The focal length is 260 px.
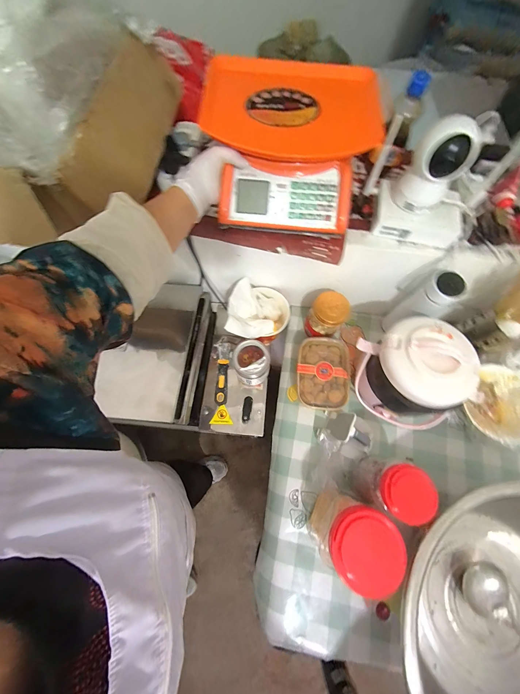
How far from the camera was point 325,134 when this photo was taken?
56.0 cm

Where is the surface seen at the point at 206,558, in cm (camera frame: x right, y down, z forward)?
(-22.7, 89.3, 107.9)

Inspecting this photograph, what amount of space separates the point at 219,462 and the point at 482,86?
2.10m

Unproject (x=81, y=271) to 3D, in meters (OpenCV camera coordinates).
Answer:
(-0.172, -0.073, 0.246)

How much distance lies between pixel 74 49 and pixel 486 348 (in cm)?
90.4

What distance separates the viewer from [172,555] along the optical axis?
0.26 metres

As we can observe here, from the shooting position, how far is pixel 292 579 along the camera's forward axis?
505mm

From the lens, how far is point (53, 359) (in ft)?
0.67

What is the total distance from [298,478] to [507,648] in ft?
1.51

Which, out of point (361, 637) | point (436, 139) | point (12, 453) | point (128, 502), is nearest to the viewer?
point (12, 453)

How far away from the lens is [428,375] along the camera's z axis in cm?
45.7

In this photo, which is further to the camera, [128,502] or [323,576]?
[323,576]

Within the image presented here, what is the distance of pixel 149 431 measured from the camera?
106.5 centimetres

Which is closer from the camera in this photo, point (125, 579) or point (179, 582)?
point (125, 579)

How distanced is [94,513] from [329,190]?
1.786 ft

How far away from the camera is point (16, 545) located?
0.473ft

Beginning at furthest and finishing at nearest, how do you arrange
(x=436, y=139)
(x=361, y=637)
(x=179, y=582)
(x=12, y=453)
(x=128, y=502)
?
(x=361, y=637), (x=436, y=139), (x=179, y=582), (x=128, y=502), (x=12, y=453)

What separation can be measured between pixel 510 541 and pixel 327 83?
98.1cm

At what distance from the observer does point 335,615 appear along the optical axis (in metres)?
0.48

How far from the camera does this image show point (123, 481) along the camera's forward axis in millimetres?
223

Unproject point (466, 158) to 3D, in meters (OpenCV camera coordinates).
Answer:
(0.322, -0.294, 0.398)

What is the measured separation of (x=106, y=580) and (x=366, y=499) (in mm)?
467

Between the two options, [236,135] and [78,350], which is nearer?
[78,350]
